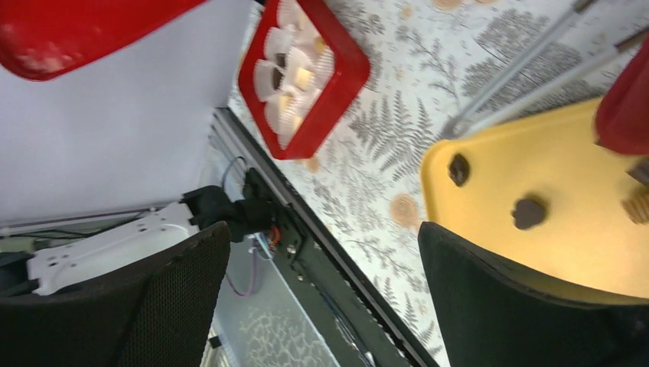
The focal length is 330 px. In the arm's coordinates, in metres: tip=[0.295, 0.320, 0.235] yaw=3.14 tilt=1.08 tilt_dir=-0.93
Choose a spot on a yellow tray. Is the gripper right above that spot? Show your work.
Yellow tray: at (535, 157)
Where the gripper would land: (513, 191)
Error right in the image ~ 0.017 m
Error up in the image ~ 0.031 m
Image right, in the arm's axes = (cos(yaw), sin(yaw)) = (cos(3.14), sin(3.14)) = (-1.000, 0.002)
Image up, in the arm's axes = (-sin(yaw), cos(yaw)) = (-0.002, -1.000)
Move = error right * image right + error up * image up = 0.017 * (-1.000, 0.002) + 0.031 * (-0.002, -1.000) = (-0.017, -0.031) m
Target = tip + move = (0.295, 0.320) + (-0.017, -0.031) = (0.278, 0.289) m
Length of the move = sqrt((-0.017)**2 + (-0.031)**2) = 0.035 m
Lined up (within 0.02 m)? 0.035 >= 0.02, so no
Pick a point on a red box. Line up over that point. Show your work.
Red box: at (350, 76)
Where the gripper would land: (513, 191)
Error right in the image ~ -0.172 m
Error up in the image ~ 0.128 m
Image right, in the arm's axes = (cos(yaw), sin(yaw)) = (cos(3.14), sin(3.14)) = (-1.000, 0.002)
Image up, in the arm's axes = (-sin(yaw), cos(yaw)) = (-0.002, -1.000)
Move = error right * image right + error up * image up = -0.172 * (-1.000, 0.002) + 0.128 * (-0.002, -1.000) = (0.172, -0.128) m
Target = tip + move = (0.295, 0.320) + (0.172, -0.128) = (0.467, 0.192) m
Length of the move = sqrt(0.172**2 + (-0.128)**2) = 0.214 m
Already lined up (within 0.02 m)? 0.214 >= 0.02, so no
